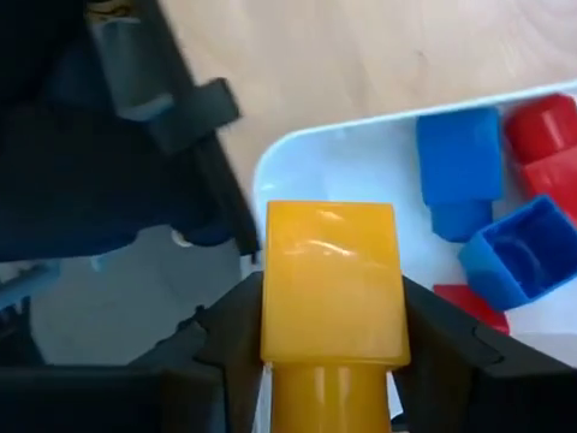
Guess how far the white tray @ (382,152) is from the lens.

Around 204 millimetres.

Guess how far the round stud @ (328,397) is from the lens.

Around 78 millimetres.

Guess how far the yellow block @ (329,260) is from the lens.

Around 87 millimetres.

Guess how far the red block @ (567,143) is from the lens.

Around 157 millimetres.

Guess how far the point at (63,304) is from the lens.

Around 1271 millimetres.

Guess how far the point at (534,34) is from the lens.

Around 172 millimetres.

